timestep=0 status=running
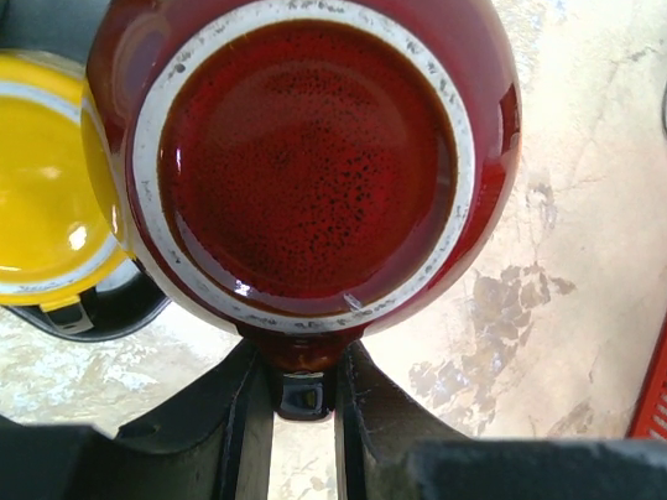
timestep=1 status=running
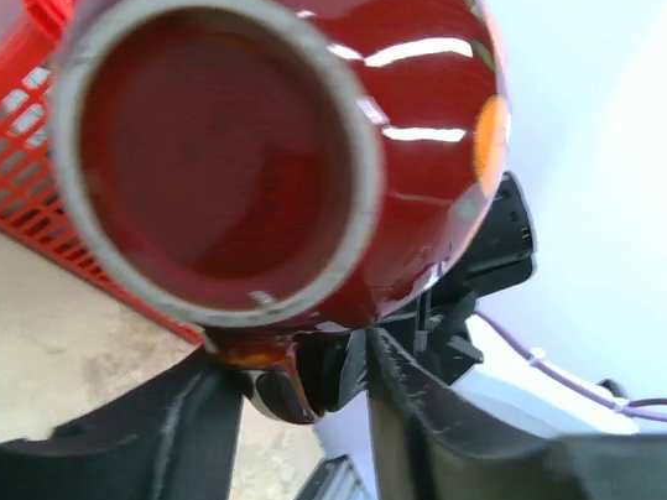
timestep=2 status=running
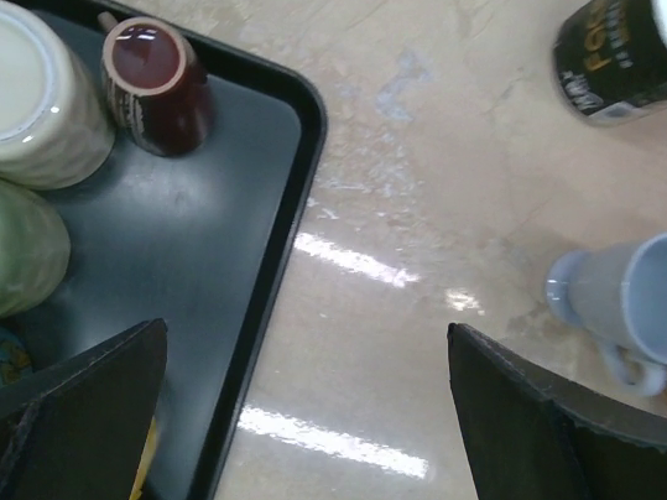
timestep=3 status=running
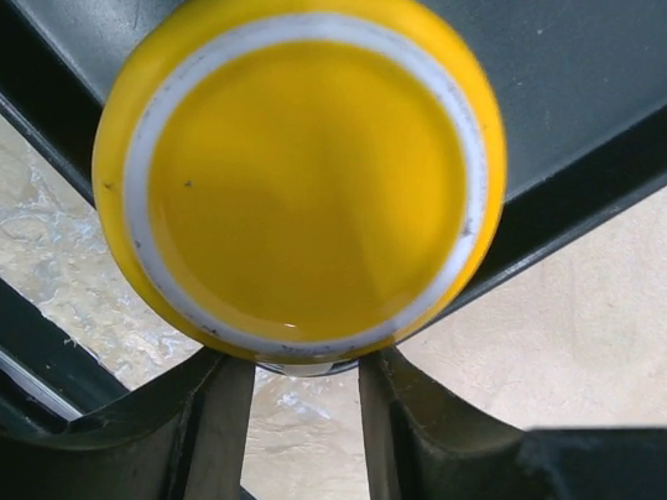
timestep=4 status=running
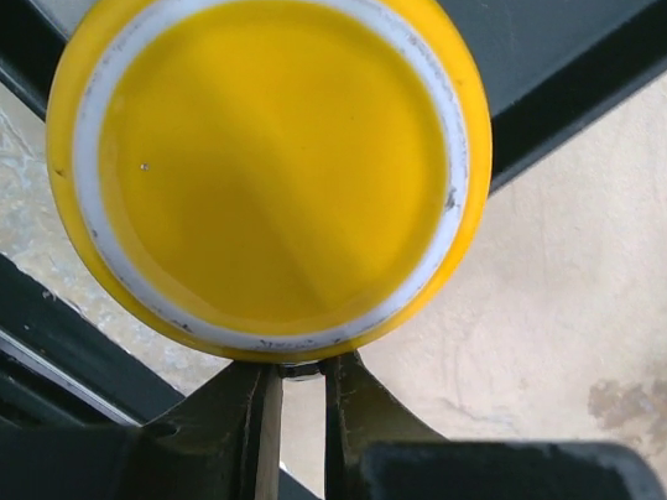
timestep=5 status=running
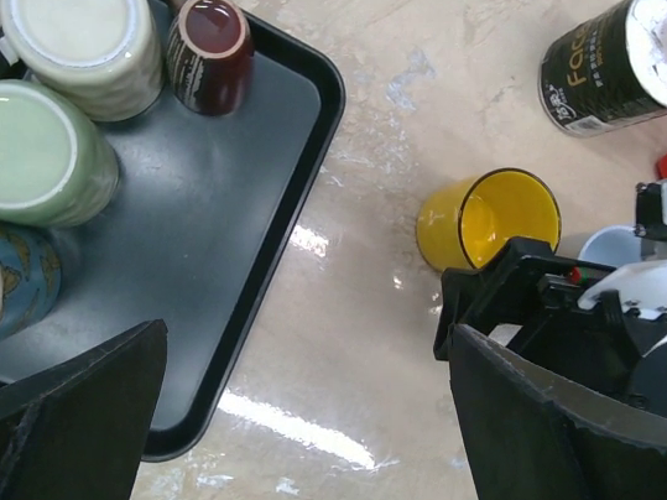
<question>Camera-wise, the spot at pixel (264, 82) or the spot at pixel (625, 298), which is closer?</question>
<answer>spot at pixel (625, 298)</answer>
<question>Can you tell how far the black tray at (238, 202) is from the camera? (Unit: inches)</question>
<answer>15.4</answer>
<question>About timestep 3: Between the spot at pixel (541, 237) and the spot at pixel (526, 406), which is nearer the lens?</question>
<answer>spot at pixel (541, 237)</answer>
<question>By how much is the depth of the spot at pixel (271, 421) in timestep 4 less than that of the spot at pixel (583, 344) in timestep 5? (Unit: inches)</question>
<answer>5.3</answer>
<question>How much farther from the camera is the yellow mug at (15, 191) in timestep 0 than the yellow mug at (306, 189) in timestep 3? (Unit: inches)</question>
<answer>2.5</answer>
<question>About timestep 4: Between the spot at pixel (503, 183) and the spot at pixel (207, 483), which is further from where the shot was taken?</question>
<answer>spot at pixel (503, 183)</answer>
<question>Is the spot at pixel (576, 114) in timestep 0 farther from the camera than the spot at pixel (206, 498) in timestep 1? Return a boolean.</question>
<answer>true</answer>
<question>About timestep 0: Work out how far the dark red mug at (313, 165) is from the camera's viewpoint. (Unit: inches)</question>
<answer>3.3</answer>
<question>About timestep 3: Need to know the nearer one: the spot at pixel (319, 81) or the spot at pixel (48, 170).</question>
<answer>spot at pixel (319, 81)</answer>
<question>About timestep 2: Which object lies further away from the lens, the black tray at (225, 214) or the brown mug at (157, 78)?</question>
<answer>black tray</answer>
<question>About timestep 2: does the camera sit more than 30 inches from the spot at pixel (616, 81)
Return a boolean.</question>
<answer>false</answer>
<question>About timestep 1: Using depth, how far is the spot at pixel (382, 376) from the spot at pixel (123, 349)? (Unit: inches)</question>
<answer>20.0</answer>
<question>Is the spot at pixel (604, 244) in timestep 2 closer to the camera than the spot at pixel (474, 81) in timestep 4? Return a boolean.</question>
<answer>false</answer>
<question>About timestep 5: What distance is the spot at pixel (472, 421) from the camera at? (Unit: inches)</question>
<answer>4.8</answer>
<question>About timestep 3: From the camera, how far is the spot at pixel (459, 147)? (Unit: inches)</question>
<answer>3.4</answer>
